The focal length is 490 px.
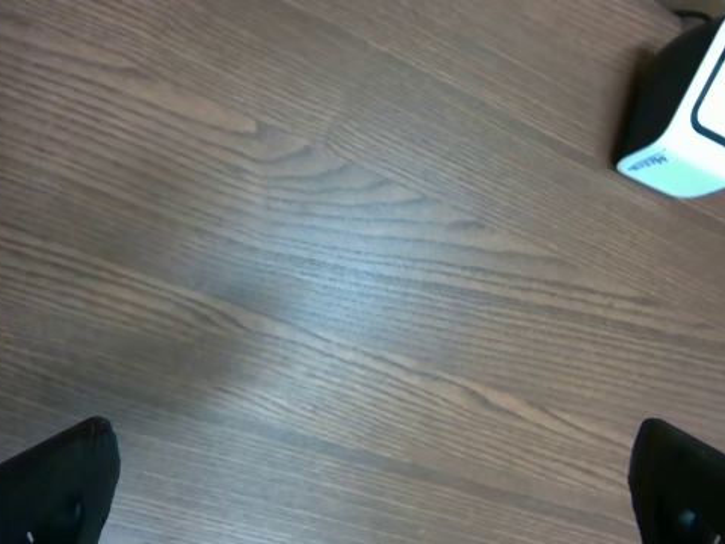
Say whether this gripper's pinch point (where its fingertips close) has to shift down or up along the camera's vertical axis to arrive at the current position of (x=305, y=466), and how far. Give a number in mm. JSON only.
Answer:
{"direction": "down", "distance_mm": 102}

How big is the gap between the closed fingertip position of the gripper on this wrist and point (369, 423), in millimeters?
272

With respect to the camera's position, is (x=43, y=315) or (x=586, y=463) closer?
(x=43, y=315)

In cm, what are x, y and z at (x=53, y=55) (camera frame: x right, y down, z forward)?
(-19.2, -13.5, 30.4)

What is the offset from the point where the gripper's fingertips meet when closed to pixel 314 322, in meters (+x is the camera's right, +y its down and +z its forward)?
(-0.034, 0.001, 0.252)

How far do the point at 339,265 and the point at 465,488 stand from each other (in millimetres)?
200

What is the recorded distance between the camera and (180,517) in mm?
320

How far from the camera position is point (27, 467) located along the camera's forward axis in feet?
0.241

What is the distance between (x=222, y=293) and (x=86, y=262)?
0.085 metres

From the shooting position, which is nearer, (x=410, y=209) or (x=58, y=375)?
(x=58, y=375)

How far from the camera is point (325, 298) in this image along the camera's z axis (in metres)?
0.349

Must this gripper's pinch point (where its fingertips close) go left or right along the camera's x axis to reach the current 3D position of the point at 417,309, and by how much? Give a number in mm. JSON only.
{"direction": "right", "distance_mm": 41}

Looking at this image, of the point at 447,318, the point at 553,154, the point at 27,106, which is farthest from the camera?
the point at 553,154

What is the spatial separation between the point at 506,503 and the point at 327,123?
1.069 feet

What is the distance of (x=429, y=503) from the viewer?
36.9 cm

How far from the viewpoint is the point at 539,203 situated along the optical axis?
401 millimetres

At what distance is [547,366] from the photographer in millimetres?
400

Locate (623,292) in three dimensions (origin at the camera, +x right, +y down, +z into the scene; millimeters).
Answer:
(228, 18, 424)

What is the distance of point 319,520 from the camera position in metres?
0.345

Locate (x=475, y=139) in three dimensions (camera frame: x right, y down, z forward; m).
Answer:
(0.089, -0.104, 0.386)

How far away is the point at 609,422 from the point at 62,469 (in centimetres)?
43.8

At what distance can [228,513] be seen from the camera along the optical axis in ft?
1.077

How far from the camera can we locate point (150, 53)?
1.050 ft

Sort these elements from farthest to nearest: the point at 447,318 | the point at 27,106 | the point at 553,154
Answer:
the point at 553,154 → the point at 447,318 → the point at 27,106

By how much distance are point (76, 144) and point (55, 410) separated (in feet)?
0.541

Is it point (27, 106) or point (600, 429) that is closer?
point (27, 106)

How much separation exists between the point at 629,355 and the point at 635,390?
3.1cm
